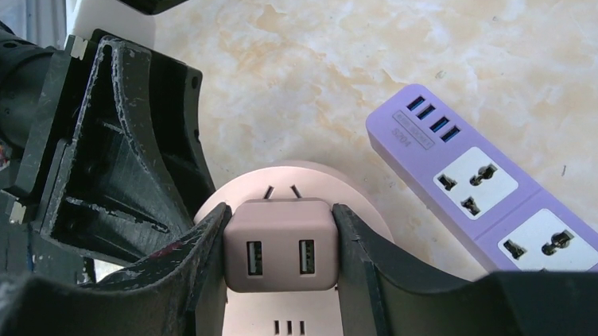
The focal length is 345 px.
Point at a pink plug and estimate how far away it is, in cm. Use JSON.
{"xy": [278, 245], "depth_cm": 11.6}
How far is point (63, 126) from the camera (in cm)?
15.7
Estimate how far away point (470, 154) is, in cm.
20.6
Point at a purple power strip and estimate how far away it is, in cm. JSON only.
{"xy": [487, 189], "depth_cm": 19.6}
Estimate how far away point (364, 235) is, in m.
0.10
